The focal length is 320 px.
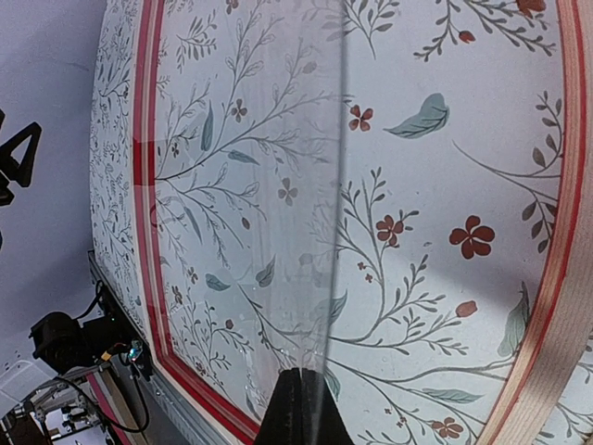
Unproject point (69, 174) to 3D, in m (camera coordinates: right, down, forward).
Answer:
(-0.432, -0.087, 0.483)

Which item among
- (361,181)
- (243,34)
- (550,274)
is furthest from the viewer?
(243,34)

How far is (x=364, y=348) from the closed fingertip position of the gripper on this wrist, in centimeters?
6.3

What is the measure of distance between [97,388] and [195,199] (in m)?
0.680

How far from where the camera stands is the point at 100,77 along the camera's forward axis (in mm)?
385

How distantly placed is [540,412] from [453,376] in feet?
0.148

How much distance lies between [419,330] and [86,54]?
63.4cm

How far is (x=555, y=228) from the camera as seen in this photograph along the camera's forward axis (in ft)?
0.278

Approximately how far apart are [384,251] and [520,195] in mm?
62

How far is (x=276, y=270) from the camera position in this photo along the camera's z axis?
0.590 feet

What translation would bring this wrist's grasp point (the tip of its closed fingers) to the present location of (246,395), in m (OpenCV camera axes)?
(-0.043, 0.090, 0.135)

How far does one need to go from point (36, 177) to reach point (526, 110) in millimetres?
659

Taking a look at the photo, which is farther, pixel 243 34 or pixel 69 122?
pixel 69 122

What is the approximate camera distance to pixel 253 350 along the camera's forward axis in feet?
0.686

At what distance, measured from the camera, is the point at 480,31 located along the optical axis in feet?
0.292

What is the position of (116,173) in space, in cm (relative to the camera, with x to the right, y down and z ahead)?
(-23.2, -6.0, 35.4)

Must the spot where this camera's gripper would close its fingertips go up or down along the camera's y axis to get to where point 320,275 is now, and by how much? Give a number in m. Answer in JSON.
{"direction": "up", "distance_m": 0.024}

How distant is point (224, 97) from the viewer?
7.40 inches

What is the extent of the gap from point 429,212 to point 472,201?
18mm

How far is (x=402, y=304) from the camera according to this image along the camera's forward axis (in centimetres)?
13.0

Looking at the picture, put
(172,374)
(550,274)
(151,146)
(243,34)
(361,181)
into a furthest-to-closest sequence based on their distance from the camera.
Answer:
(172,374)
(151,146)
(243,34)
(361,181)
(550,274)

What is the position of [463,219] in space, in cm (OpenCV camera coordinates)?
(6.2, -0.1, 10.8)

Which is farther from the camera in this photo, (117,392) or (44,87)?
(117,392)

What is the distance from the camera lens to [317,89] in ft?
0.467

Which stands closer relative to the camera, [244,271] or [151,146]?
[244,271]

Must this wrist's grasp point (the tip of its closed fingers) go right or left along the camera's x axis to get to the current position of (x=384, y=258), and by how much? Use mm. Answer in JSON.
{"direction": "right", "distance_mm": 36}

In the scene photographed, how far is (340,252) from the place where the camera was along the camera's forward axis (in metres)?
0.148
